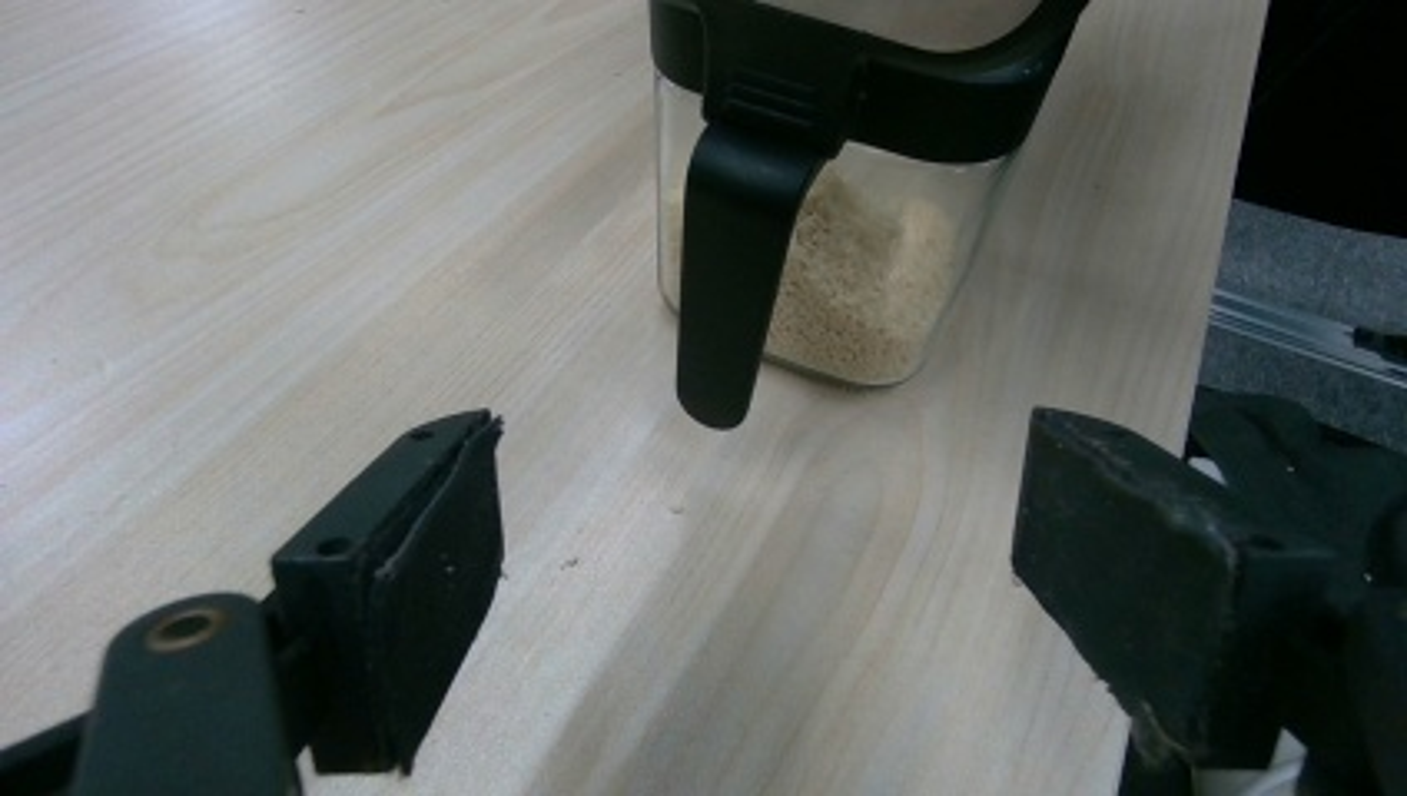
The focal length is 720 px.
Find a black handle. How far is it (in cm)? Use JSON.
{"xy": [748, 174], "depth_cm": 11.0}
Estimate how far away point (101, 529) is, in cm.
14.8
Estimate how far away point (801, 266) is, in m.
0.152
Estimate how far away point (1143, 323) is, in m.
0.195
